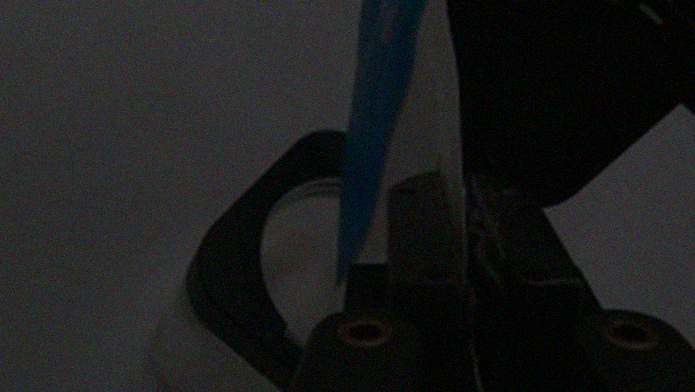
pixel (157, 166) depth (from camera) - 268 mm.
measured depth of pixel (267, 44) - 323 mm.
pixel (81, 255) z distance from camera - 239 mm.
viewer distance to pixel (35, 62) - 270 mm.
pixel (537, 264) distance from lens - 84 mm.
